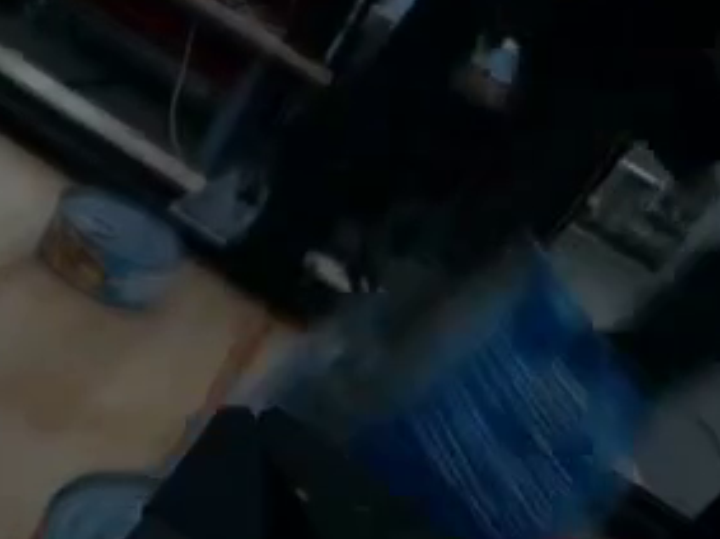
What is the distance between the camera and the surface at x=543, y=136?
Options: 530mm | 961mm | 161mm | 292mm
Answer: 161mm
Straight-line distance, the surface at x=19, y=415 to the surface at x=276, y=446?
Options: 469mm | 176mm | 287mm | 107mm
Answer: 287mm
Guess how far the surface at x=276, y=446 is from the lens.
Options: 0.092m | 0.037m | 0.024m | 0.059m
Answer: 0.092m
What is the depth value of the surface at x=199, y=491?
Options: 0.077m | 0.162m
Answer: 0.077m
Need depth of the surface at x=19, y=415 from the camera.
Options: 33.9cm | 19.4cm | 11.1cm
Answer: 33.9cm
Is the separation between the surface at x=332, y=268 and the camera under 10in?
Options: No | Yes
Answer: No
